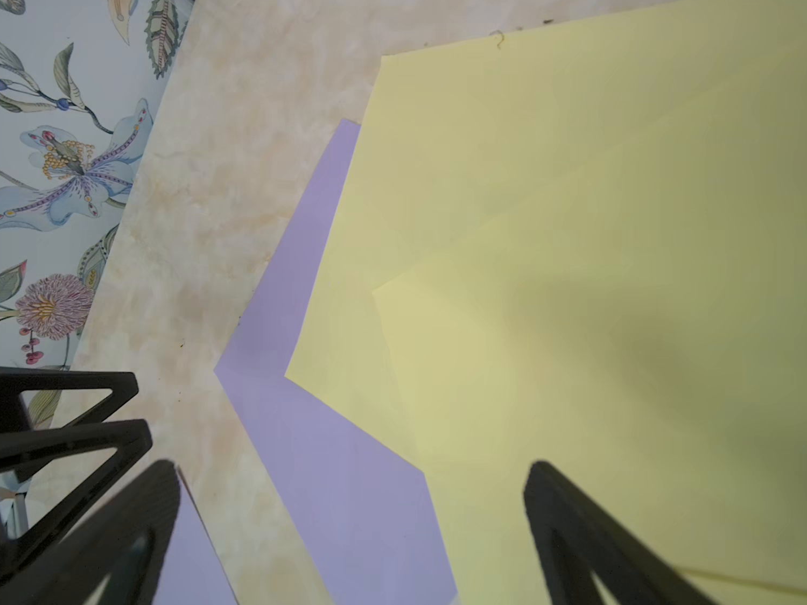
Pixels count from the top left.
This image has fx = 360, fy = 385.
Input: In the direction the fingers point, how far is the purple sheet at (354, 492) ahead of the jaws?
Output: Looks like 5.7 cm.
